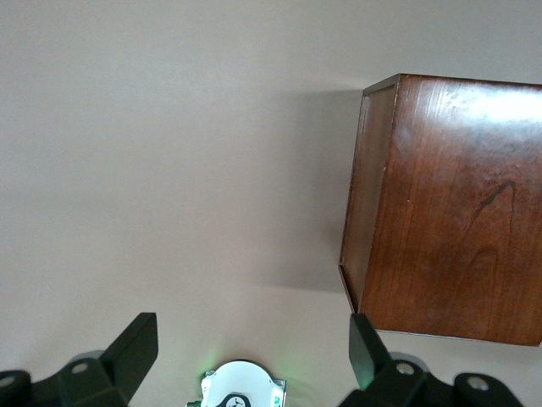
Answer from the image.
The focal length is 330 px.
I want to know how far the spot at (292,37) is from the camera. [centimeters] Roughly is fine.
Looks like 57cm.
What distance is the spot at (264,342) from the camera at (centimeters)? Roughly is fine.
I'd estimate 73cm.
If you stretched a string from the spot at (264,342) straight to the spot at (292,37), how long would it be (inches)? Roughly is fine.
Close to 24in.
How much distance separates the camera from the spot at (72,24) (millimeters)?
The spot at (72,24) sits about 588mm away.
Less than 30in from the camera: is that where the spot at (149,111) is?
Yes
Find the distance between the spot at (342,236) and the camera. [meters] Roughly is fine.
Approximately 0.66m.
